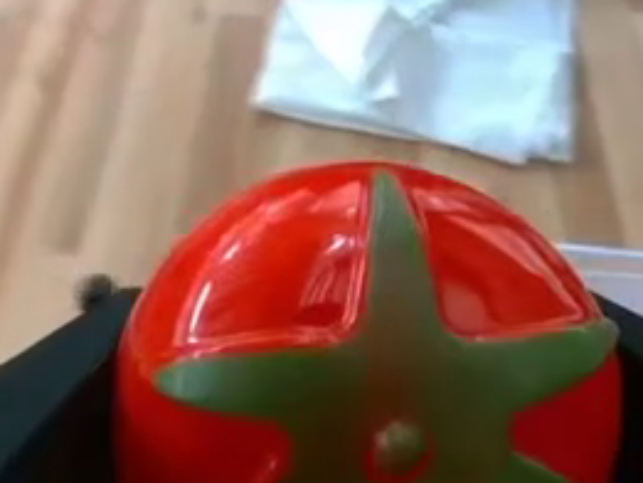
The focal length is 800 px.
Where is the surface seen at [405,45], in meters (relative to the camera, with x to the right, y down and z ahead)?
(0.063, -0.149, 0.599)

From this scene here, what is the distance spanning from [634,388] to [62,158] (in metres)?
0.51

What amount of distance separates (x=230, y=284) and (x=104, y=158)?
1.628 feet

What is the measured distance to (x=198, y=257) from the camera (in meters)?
0.08

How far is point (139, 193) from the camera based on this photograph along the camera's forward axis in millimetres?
535

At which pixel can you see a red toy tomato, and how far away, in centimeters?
(368, 393), 7.3 centimeters

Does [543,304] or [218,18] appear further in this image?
[218,18]

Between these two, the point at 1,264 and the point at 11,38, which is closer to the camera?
the point at 1,264

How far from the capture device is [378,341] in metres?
0.07

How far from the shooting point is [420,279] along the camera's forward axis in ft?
0.25

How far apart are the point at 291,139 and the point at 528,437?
50.6 centimetres

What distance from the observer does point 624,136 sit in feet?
1.95

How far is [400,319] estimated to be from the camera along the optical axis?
0.07 meters

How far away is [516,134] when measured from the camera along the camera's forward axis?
572mm

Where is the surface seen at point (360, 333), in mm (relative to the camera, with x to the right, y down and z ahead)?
(4, 8, 74)

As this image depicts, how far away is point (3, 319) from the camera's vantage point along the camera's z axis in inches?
18.64

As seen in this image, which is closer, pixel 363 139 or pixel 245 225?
pixel 245 225
